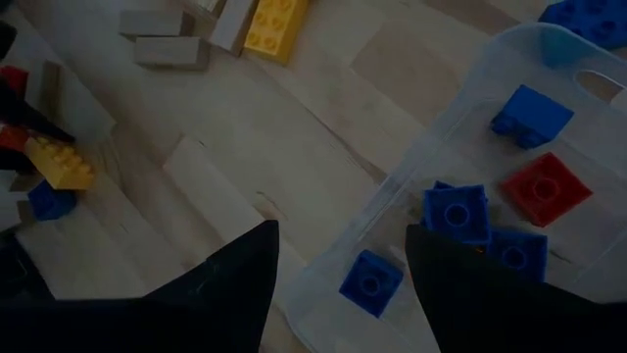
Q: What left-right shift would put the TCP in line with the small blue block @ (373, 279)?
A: Compared with the fingertips, the small blue block @ (373, 279) sits off to the side by 2.9 centimetres to the right.
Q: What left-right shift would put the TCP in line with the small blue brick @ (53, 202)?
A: Compared with the fingertips, the small blue brick @ (53, 202) sits off to the side by 27.7 centimetres to the left.
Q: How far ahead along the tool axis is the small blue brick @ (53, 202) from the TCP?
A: In the pointing direction, the distance still to close between the jaws and the small blue brick @ (53, 202) is 19.3 centimetres.
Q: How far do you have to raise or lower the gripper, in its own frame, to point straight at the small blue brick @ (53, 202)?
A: The up/down move of the end effector in its own frame that lines it up with the small blue brick @ (53, 202) is 7.9 centimetres down.
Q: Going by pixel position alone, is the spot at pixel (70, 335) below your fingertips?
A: Yes.
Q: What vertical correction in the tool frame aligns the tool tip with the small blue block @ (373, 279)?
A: Aligning the fingers with the small blue block @ (373, 279), as seen in the wrist camera, takes a vertical move of 8.6 centimetres down.
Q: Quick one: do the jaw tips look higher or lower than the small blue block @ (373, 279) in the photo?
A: The jaw tips are higher in the photo.
